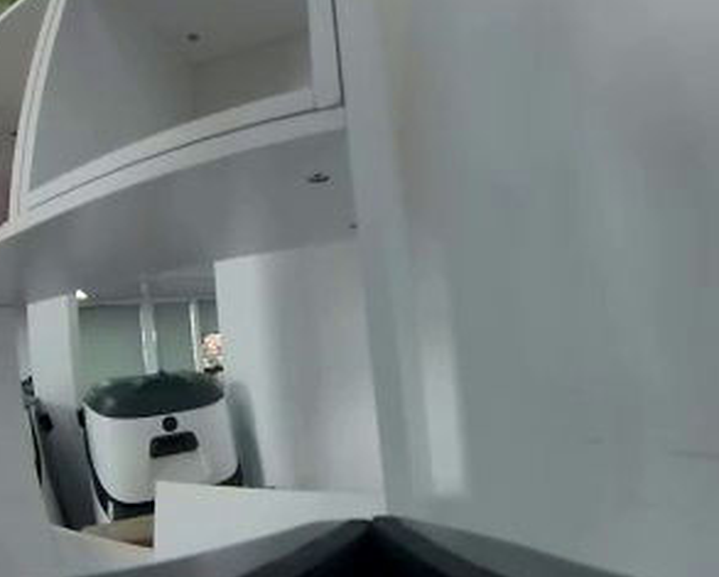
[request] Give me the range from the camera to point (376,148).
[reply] 7.6 in
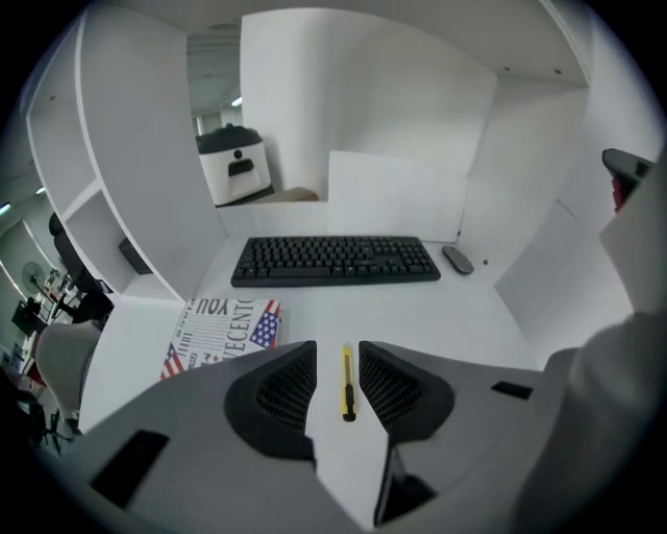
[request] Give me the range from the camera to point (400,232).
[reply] 15.5 in
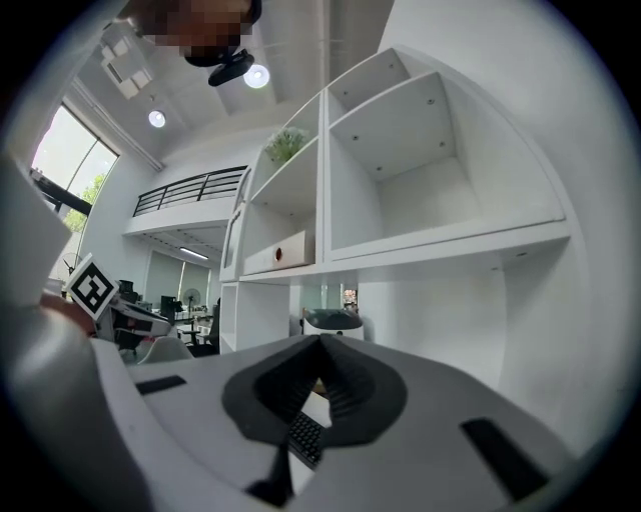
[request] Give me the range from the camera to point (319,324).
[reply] 45.7 in
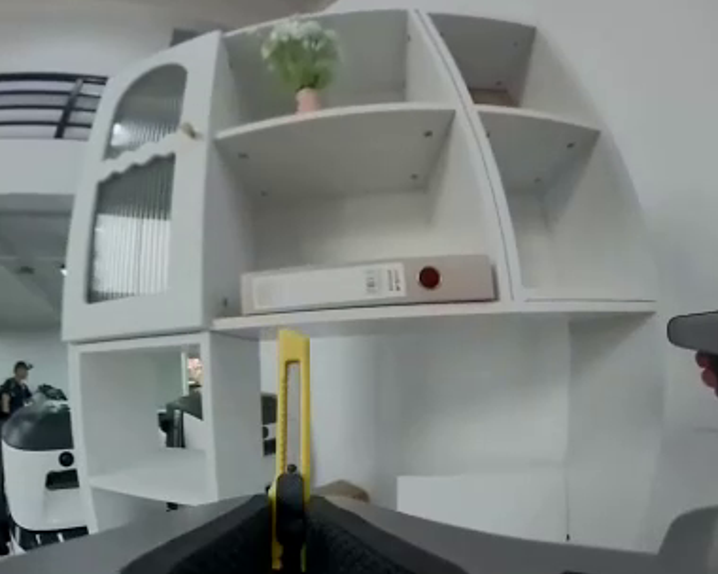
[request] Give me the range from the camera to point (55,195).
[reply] 46.8 in
